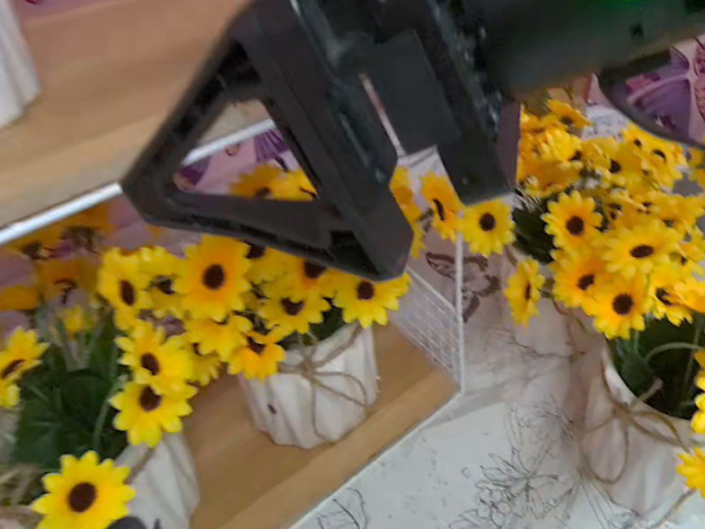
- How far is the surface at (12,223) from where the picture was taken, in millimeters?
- 229 millimeters.
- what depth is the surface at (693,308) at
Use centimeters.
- 29.6 centimeters.
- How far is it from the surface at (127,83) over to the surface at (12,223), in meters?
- 0.080 meters.
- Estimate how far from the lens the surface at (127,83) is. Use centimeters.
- 27.7 centimeters.
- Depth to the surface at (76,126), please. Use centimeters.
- 25.5 centimeters.
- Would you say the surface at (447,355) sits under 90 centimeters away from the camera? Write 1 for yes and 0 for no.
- 1
